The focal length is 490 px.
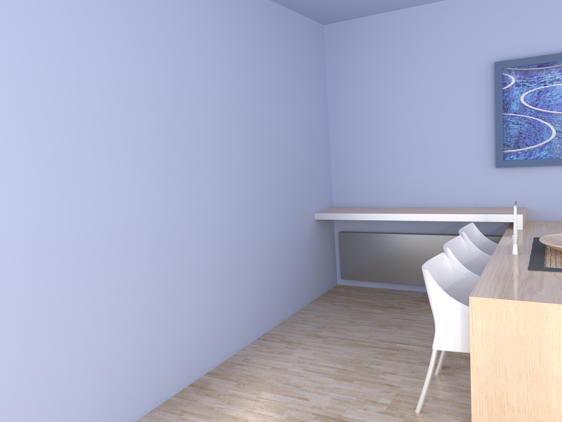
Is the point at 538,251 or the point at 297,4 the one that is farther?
the point at 297,4

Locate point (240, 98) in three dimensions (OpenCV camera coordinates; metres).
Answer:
(-0.31, -0.84, 3.64)

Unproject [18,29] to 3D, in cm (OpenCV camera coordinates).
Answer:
(-116, -80, 215)

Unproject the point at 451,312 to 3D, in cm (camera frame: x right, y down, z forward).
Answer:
(88, 52, 252)

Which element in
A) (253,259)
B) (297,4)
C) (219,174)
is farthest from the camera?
(297,4)

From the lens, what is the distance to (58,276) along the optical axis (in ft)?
7.63

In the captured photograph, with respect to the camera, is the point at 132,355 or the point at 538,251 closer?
the point at 132,355

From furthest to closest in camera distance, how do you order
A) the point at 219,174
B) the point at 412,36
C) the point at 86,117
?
the point at 412,36, the point at 219,174, the point at 86,117

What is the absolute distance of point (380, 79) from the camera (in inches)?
186

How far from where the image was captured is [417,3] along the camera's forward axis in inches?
172

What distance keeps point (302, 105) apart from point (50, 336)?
3.02m

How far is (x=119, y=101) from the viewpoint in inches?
104

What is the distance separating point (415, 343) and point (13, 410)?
2.59 m

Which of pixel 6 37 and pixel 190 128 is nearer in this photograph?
pixel 6 37

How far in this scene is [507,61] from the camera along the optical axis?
4097mm

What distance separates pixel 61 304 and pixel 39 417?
514mm

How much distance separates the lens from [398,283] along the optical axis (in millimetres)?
4826

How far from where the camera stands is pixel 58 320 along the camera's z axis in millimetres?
2327

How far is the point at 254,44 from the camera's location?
3.81 metres

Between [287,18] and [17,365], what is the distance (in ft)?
11.1

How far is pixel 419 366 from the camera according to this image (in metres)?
3.20

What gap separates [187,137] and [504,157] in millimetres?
2760

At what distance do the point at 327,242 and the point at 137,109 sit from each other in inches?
109
